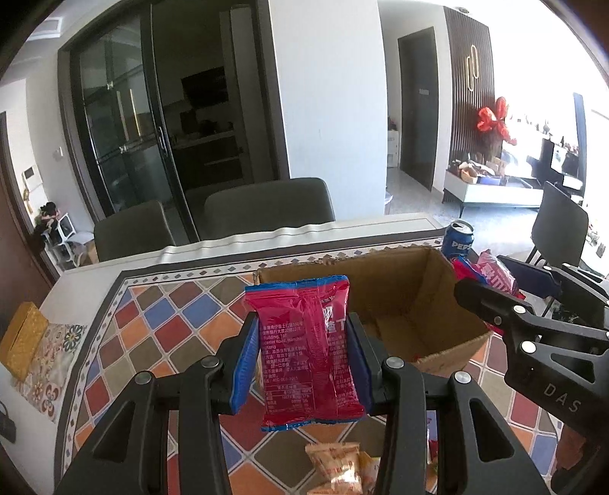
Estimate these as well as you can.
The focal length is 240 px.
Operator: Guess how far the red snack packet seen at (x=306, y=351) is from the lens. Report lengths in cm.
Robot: 10.1cm
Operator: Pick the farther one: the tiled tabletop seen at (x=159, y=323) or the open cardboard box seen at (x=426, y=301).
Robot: the tiled tabletop
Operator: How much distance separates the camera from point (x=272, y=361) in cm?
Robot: 9.9cm
